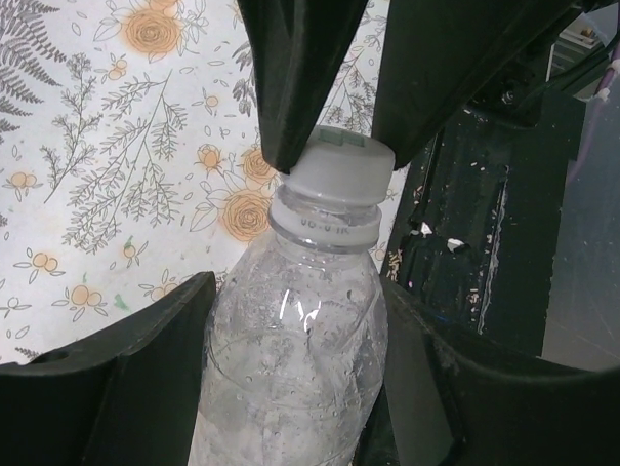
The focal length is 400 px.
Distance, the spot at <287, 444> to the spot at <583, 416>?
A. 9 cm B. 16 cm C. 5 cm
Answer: A
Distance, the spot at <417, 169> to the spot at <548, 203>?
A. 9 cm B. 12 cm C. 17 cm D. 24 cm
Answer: B
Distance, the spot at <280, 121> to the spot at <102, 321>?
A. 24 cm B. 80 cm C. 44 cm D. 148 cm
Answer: A
